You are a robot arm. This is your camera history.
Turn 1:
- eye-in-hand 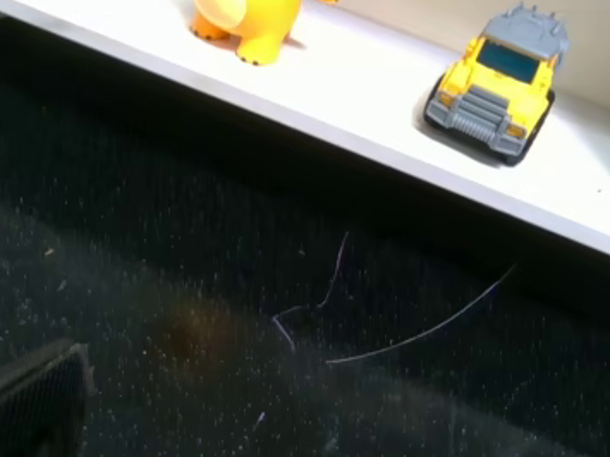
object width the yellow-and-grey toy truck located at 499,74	5.4 cm
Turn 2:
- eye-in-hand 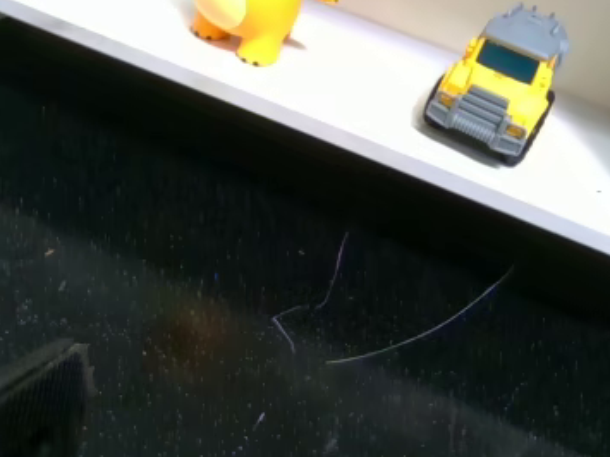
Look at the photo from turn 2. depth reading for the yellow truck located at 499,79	29.4 cm
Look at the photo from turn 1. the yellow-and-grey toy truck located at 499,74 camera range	29.6 cm
